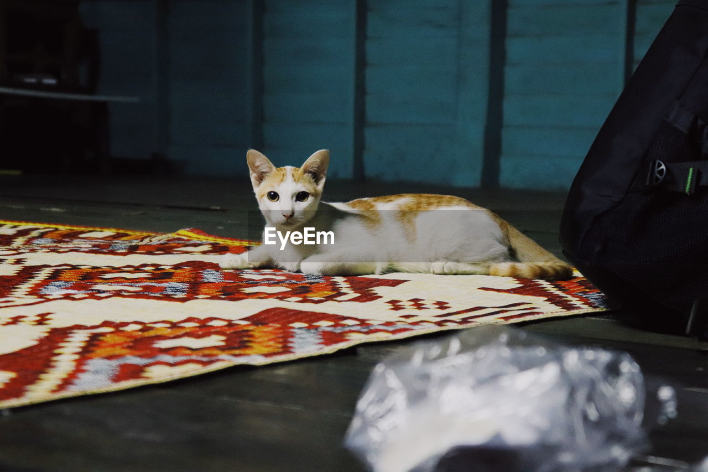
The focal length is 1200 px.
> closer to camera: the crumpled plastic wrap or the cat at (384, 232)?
The crumpled plastic wrap sits closer.
